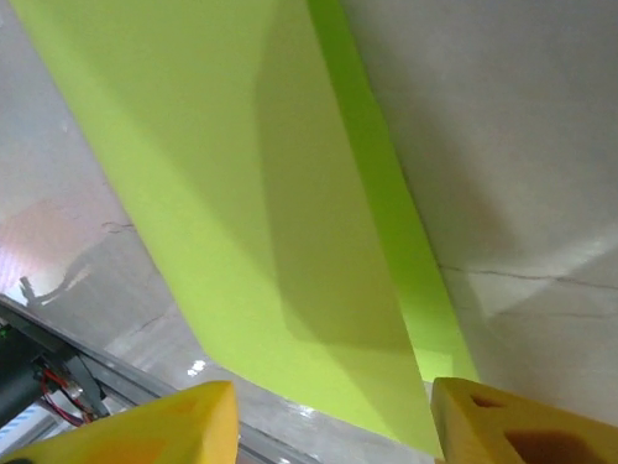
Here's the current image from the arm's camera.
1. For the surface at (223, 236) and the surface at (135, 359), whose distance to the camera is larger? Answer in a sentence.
That would be the surface at (135, 359).
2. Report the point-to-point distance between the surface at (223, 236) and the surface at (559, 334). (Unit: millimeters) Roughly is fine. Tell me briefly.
Just about 75 mm.
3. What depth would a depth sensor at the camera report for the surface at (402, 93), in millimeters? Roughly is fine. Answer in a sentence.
I'd say 68 mm.
